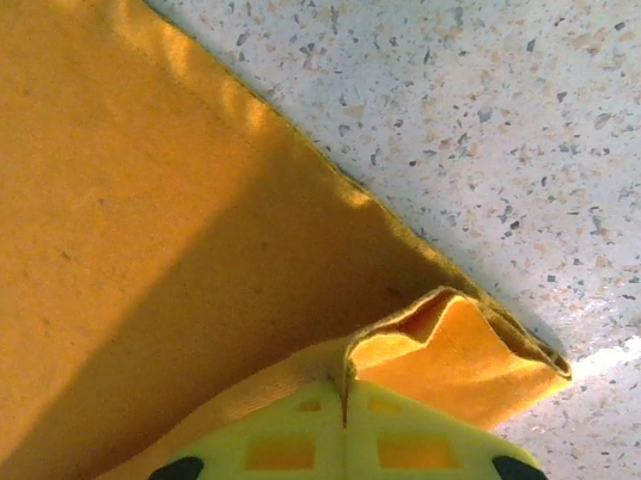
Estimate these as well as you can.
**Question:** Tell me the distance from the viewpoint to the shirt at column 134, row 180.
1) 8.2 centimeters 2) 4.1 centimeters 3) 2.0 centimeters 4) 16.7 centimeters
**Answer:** 4

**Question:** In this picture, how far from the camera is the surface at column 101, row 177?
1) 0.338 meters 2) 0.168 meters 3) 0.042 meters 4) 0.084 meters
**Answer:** 2

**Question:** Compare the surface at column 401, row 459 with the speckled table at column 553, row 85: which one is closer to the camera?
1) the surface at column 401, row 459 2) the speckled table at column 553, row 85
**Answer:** 1

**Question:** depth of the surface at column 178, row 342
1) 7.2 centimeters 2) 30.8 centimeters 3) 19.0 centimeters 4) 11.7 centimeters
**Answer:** 3

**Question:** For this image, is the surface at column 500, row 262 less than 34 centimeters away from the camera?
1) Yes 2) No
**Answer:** 1

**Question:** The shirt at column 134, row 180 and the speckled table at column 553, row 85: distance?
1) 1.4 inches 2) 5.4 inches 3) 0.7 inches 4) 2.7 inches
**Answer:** 2

